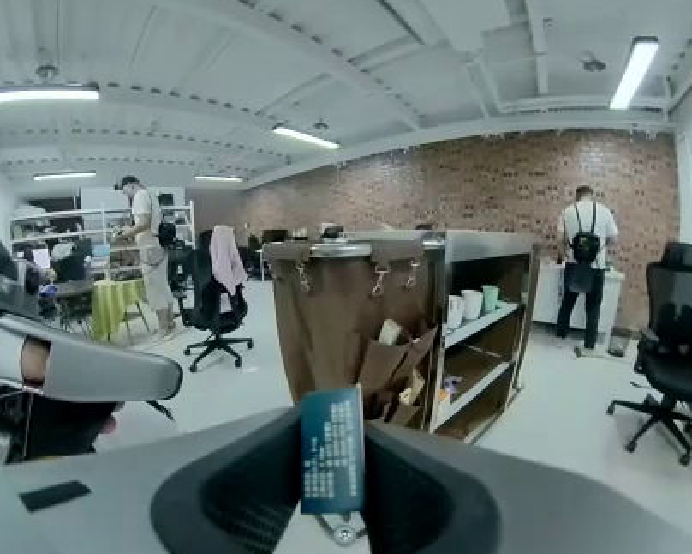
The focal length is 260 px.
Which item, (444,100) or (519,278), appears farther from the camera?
(444,100)

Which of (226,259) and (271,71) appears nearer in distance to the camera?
(226,259)

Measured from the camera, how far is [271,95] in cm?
285.3

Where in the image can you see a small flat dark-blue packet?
(334, 450)

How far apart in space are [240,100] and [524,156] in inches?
145.26

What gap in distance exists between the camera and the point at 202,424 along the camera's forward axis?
134.5 centimetres

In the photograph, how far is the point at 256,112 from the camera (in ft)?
10.742

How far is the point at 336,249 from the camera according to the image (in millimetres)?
450

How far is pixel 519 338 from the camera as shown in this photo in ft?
3.619

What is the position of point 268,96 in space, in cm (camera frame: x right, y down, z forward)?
(-97.6, -234.0, 288.6)

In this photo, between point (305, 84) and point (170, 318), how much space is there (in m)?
3.160

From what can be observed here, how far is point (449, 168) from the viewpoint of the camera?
345.3 cm

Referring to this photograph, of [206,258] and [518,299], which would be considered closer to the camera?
[518,299]

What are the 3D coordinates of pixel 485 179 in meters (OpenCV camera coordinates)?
(1.861, -1.306, 3.136)

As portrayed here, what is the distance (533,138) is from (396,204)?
2.188 m

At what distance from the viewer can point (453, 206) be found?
3489 mm

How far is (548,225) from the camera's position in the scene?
2664 millimetres

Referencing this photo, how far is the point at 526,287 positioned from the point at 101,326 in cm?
356.8
